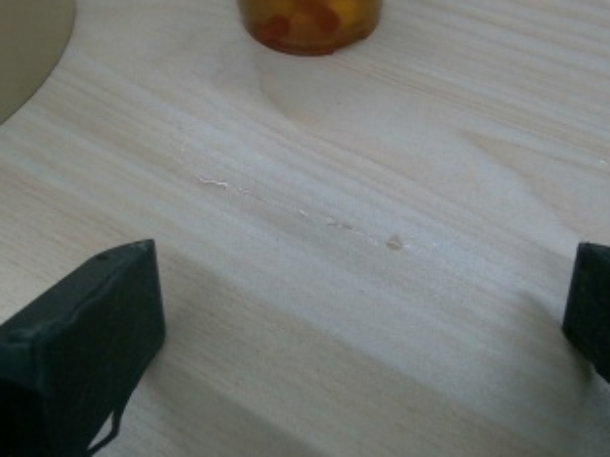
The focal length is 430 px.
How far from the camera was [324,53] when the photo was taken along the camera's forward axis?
0.449 feet

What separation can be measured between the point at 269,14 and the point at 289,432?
0.114 m

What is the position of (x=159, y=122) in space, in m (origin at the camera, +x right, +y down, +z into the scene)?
(-0.043, -0.031, 0.128)

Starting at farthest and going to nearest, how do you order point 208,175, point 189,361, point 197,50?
point 197,50, point 208,175, point 189,361

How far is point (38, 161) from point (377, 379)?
0.109 meters

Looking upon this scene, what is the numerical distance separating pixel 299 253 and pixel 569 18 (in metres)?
0.127

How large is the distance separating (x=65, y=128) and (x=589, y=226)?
0.149 metres

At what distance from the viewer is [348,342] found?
3.78 inches

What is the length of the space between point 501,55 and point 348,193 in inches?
2.88

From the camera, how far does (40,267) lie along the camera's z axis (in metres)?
0.108

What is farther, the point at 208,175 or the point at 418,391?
the point at 208,175

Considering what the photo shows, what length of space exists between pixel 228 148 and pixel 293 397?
6.9cm

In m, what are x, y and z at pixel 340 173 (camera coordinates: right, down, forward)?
(0.010, -0.015, 0.117)

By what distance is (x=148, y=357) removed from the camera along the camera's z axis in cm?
8.6

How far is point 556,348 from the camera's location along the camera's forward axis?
0.093 meters

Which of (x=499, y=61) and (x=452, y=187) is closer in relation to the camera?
(x=452, y=187)

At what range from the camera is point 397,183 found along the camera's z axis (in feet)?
0.376

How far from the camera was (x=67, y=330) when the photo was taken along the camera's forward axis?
0.059 meters

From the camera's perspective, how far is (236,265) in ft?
0.348

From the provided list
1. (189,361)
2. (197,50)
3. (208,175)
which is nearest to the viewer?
(189,361)

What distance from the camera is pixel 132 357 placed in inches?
2.93

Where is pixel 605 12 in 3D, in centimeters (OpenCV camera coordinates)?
(10.5, -7.5, 14.3)

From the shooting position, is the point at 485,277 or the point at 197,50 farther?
the point at 197,50
